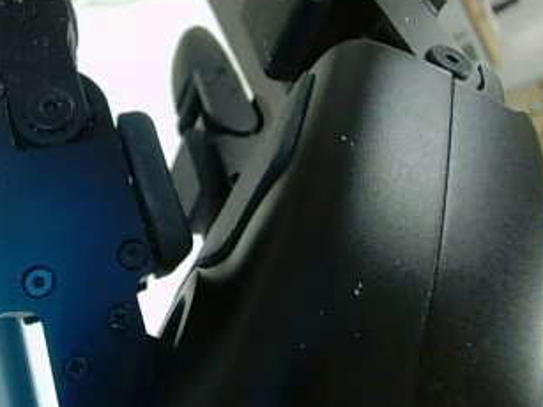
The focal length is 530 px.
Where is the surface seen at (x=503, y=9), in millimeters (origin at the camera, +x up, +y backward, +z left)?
(1144, -3330, -1340)

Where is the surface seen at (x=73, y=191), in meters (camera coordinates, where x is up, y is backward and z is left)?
(0.002, -0.074, 0.029)

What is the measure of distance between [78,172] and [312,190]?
3.4cm

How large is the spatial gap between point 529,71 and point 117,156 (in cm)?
355.3

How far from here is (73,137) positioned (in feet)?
0.25

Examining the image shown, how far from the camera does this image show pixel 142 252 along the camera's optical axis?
75mm

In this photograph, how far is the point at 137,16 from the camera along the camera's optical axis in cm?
46.1

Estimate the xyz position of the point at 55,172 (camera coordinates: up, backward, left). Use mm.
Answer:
(4, -73, 31)

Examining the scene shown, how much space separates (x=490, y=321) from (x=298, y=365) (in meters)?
0.03

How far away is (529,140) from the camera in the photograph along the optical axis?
3.29 inches

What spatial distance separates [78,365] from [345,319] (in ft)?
0.12

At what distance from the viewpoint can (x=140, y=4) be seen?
47.3 cm

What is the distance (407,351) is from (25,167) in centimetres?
5.5

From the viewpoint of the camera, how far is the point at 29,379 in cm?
24.4

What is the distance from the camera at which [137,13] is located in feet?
1.52

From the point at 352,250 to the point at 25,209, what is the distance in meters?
0.04

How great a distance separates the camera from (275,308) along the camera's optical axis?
63 millimetres

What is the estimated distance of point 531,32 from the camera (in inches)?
127.93
